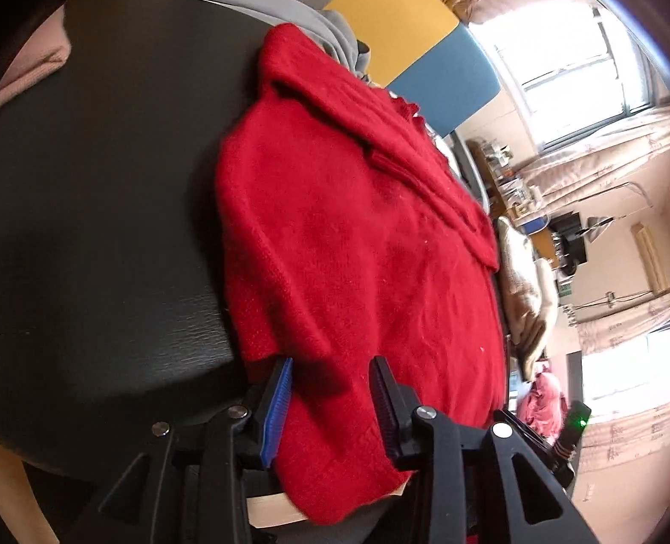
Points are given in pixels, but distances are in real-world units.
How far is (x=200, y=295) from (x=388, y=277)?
14.3 cm

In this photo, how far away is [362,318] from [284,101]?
207 millimetres

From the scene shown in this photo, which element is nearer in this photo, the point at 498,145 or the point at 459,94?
the point at 459,94

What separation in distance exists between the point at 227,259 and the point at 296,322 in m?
0.052

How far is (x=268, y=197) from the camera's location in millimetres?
161

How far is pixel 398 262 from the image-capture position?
0.729 ft

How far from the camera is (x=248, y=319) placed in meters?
0.132

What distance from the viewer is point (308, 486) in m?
0.113

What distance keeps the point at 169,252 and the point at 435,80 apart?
3.656 feet

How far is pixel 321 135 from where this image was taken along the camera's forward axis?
0.214 metres

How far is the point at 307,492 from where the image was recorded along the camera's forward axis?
11.2cm

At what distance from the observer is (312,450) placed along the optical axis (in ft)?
0.411

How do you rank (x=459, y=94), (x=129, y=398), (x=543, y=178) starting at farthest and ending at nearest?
1. (x=543, y=178)
2. (x=459, y=94)
3. (x=129, y=398)

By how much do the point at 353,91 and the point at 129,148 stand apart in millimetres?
251

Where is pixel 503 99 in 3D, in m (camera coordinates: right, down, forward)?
(0.973, -1.026, 1.028)

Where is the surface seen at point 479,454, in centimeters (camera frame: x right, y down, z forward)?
(4.6, 5.6, 5.7)

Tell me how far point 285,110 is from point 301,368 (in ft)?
0.696

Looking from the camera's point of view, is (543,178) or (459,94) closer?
(459,94)

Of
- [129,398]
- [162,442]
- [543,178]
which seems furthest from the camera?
[543,178]

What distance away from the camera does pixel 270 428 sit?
0.069 metres

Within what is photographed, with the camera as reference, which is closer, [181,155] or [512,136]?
[181,155]

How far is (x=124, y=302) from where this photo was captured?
4.09 inches

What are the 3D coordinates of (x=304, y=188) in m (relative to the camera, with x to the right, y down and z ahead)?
(-0.022, -0.061, 0.182)
